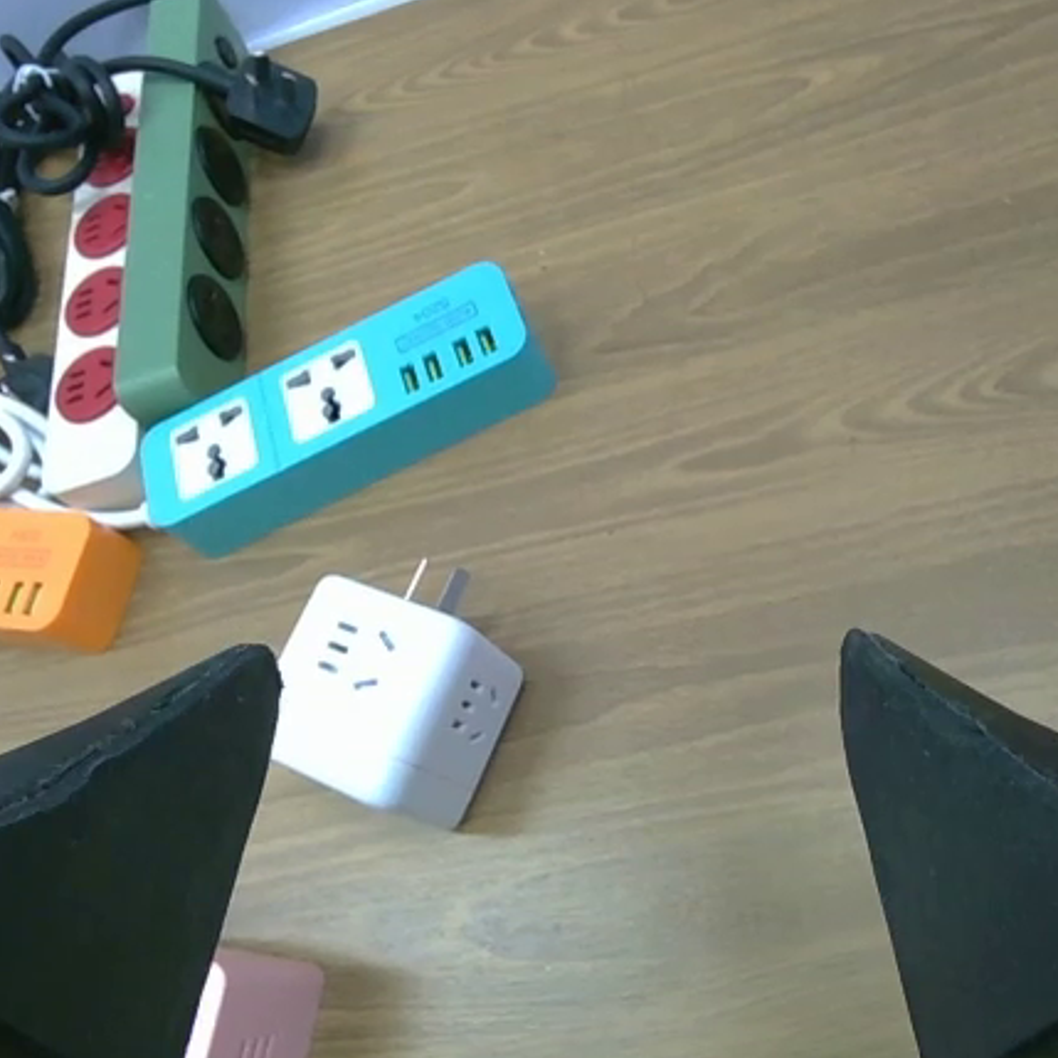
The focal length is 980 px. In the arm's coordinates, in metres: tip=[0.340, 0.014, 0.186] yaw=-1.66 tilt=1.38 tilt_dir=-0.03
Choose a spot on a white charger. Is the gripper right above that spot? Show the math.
White charger: pixel (395, 706)
Spot straight below the gripper: (736, 855)
Offset right in the image ≈ -0.083 m
Offset up in the image ≈ 0.035 m
Image right, in the arm's axes = (cos(yaw), sin(yaw)) = (cos(-1.66), sin(-1.66)) = (-0.089, -0.996)
Image up, in the arm's axes = (-sin(yaw), cos(yaw)) = (0.996, -0.089)
Move = offset right × image right + offset up × image up = -0.083 × (-0.089, -0.996) + 0.035 × (0.996, -0.089) = (0.042, 0.080) m
New position = tip + move = (0.340, 0.014) + (0.042, 0.080) = (0.382, 0.094) m
Length of the move = √(0.042² + 0.080²) = 0.090 m
Lined up (within 0.02 m)? 0.090 ≥ 0.02, so no
